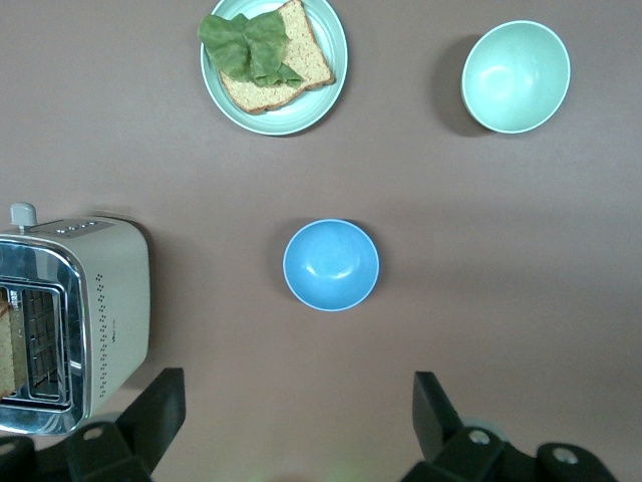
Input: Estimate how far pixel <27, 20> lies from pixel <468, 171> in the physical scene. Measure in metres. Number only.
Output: 0.666
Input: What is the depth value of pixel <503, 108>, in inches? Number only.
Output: 21.3
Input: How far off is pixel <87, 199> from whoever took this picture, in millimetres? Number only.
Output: 594
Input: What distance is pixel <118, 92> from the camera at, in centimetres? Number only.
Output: 56.3
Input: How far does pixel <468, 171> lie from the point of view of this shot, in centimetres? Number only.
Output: 56.9
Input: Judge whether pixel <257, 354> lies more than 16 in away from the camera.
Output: yes
